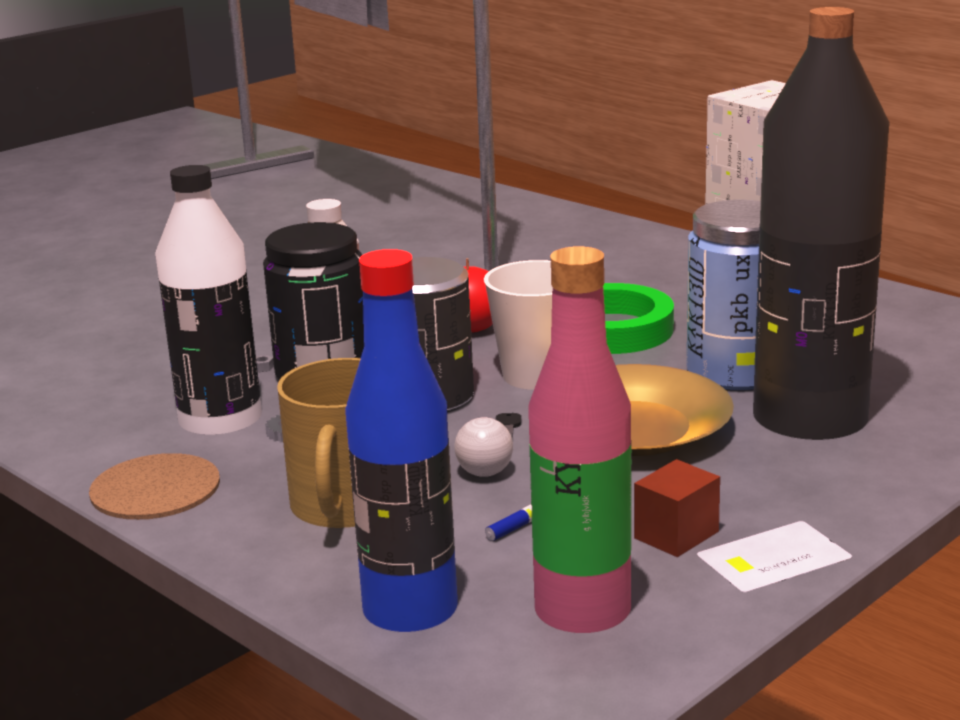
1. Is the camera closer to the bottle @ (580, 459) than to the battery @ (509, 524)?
yes
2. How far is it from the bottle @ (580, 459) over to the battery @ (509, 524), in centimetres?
16.7
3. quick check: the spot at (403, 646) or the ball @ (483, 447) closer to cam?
spot at (403, 646)
